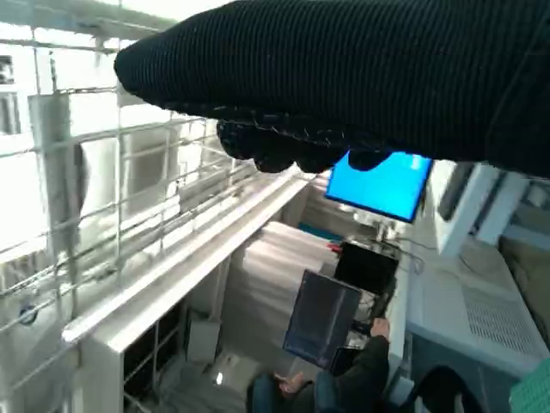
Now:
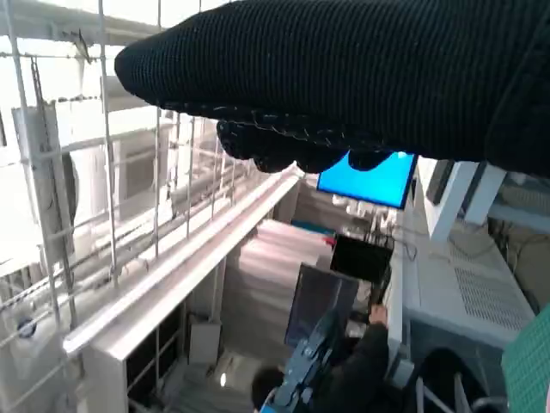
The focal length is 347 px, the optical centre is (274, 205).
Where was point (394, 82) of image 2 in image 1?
on the gripper
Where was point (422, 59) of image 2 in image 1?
on the gripper
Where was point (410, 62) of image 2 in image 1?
on the gripper
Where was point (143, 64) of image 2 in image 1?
on the gripper
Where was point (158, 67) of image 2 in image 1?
on the gripper
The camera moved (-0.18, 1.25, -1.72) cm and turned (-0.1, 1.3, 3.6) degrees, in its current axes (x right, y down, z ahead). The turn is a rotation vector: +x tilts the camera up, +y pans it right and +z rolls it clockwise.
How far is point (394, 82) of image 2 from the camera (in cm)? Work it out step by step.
Match in image 1: it moves with the camera, so can't triangulate
Depth by eye ≈ 5.8 cm
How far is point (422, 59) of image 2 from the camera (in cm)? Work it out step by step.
Match in image 1: it moves with the camera, so can't triangulate
Depth by eye ≈ 5.6 cm
